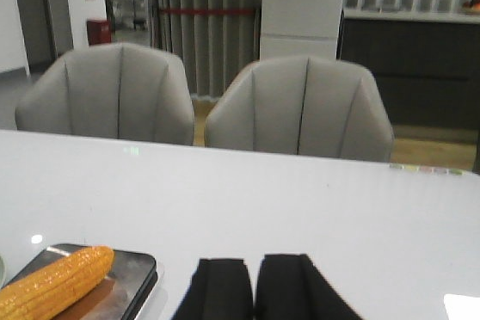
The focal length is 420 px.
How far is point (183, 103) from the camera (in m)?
1.125
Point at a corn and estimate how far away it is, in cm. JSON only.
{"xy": [25, 304], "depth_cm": 36.5}
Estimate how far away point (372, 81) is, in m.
1.098
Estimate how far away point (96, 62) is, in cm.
121.2
